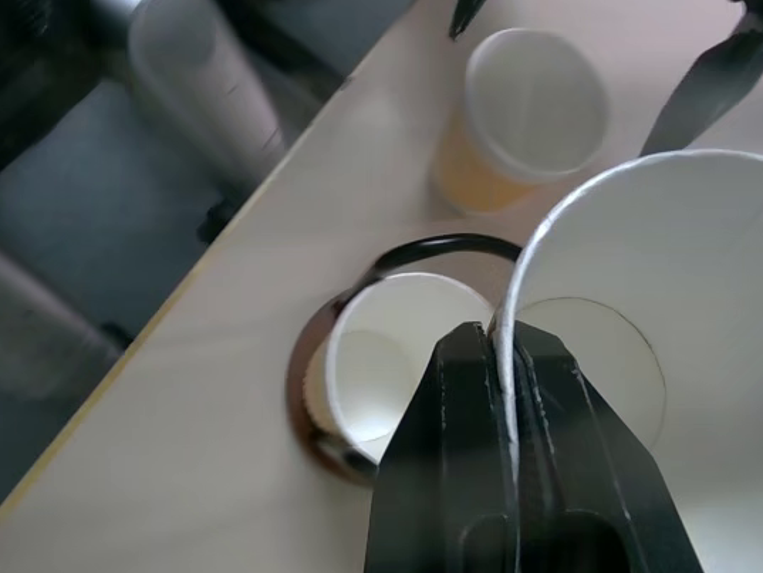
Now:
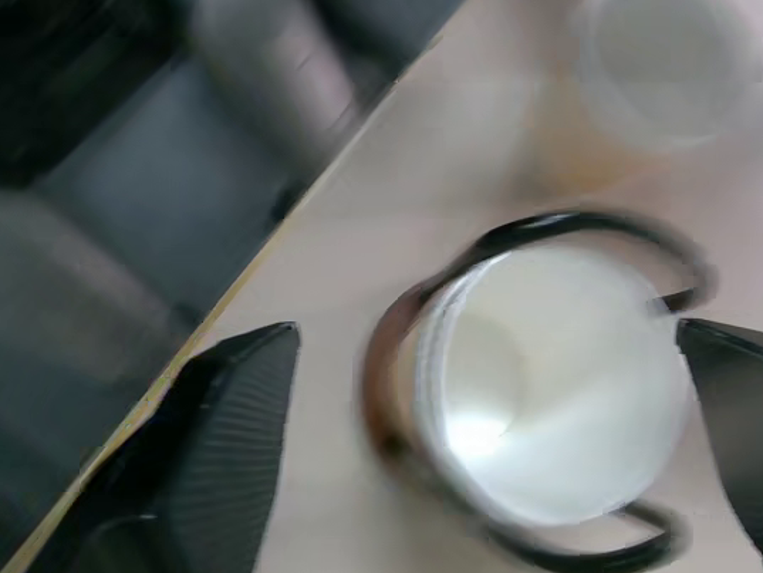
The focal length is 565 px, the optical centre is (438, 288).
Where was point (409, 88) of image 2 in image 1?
[329, 121]
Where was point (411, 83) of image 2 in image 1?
[330, 116]
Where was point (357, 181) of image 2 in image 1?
[282, 204]
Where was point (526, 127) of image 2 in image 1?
[433, 156]
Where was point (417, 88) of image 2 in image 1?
[336, 121]
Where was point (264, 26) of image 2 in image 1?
[194, 55]
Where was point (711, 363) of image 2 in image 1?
on the gripper
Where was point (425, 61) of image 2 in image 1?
[343, 97]
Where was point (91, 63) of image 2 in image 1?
[19, 87]
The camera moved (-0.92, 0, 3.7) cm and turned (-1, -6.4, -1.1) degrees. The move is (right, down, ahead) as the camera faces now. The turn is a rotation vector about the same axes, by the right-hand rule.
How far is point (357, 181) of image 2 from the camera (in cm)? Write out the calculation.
Match in image 1: (282, 204)
Lens distortion: small
Corrected for the turn = (282, 204) rotated by (1, 6.4, 1.1) degrees = (350, 194)
Disparity in y = 194 - 181 = 13 px
Pixels from centre = 194 - 288 = -94 px
Depth = (focal length * move down - pixels from centre * move ahead) / disparity = (565 * 0 - (-94) * 3.7) / 13 = (0 - (-347.8)) / 13 = 347.8 / 13 = 26.8 cm
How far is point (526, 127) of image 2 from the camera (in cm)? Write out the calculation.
Match in image 1: (433, 156)
Lens distortion: small
Corrected for the turn = (433, 156) rotated by (1, 6.4, 1.1) degrees = (499, 145)
Disparity in x = 499 - 526 = -27 px
Pixels from centre = 499 - 438 = 61 px
Depth = (focal length * move right - pixels from centre * move ahead) / disparity = (565 * (-0.92) - 61 * 3.7) / (-27) = (-519.8 - 225.7) / (-27) = -745.5 / (-27) = 27.6 cm
